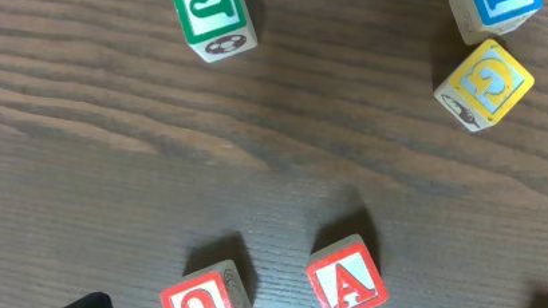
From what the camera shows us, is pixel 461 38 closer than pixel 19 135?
Yes

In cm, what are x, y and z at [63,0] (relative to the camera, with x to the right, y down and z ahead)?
(-11.4, -8.4, 25.4)

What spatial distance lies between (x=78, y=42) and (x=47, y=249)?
0.113m

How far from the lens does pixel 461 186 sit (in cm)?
21.8

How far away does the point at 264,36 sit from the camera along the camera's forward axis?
237mm

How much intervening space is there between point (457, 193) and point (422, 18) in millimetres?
95

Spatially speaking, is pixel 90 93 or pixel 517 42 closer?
pixel 517 42

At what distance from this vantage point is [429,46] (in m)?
0.225

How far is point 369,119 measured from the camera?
22.7 cm

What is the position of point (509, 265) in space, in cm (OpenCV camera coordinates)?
(12.3, 5.8, 21.2)

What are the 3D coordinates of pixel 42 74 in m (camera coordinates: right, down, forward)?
(-0.125, -0.043, 0.253)

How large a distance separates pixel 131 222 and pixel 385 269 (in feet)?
0.448

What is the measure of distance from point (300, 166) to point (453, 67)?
9.7 cm

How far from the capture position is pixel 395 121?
0.738 feet

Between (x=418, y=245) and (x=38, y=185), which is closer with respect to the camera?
(x=418, y=245)

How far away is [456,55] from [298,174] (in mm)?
105

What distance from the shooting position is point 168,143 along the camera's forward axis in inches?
9.49

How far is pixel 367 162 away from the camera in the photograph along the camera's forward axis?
22.6cm

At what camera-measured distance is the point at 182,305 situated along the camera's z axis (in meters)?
0.204

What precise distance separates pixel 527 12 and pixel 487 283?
0.136 m

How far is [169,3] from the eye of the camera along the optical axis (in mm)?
245
